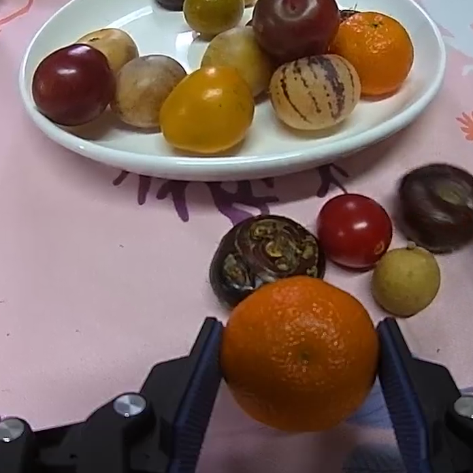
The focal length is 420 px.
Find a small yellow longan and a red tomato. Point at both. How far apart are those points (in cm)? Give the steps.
Small yellow longan: at (406, 280), depth: about 14.8 cm
Red tomato: at (353, 231), depth: about 15.7 cm
Offset across the image: about 2.6 cm
Depth offset = 15.7 - 14.8 = 0.9 cm
Distance = sqrt(offset across the image^2 + depth offset^2) = sqrt(2.6^2 + 0.9^2) = 2.8 cm
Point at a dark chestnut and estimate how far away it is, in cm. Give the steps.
Pixel: (442, 197)
Opposite edges: (443, 163), (443, 254)
Size in pixels = 254 - 163 = 91 px
Physical size: about 4.1 cm
Distance from the camera = focal length * physical size / size in pixels = 420 * 4.1 / 91 = 18.9 cm
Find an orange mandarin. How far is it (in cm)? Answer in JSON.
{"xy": [299, 354], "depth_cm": 9.9}
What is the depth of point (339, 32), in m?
0.205
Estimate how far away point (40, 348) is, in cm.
13.9
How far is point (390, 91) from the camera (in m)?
0.224
